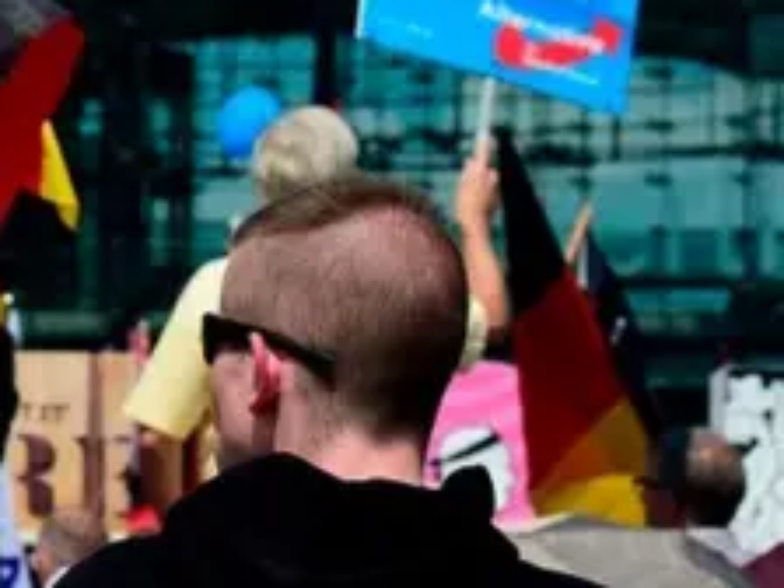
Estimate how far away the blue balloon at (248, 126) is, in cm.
2693.4
